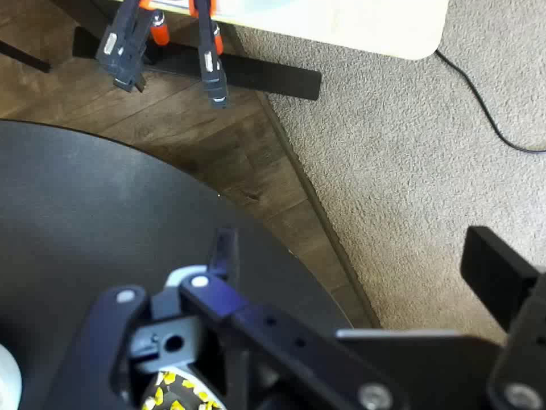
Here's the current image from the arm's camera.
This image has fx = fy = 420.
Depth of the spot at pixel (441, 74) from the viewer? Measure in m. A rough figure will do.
1.16 m

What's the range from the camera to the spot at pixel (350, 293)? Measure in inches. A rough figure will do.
49 in

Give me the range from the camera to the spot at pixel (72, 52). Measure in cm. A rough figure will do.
118 cm

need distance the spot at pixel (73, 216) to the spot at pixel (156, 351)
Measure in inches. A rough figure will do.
18 in

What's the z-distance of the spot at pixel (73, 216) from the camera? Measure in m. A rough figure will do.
0.51 m

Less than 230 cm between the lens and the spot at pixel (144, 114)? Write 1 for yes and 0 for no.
1

